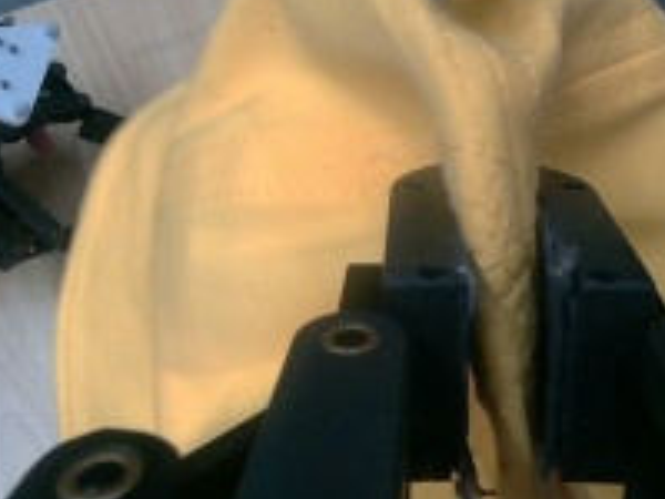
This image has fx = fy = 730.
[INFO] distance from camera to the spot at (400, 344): 7.1 cm
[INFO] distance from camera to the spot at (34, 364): 40.9 cm
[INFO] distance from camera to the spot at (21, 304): 42.5 cm
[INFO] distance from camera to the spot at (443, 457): 8.3 cm
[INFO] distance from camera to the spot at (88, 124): 43.1 cm
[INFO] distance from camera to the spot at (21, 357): 41.1 cm
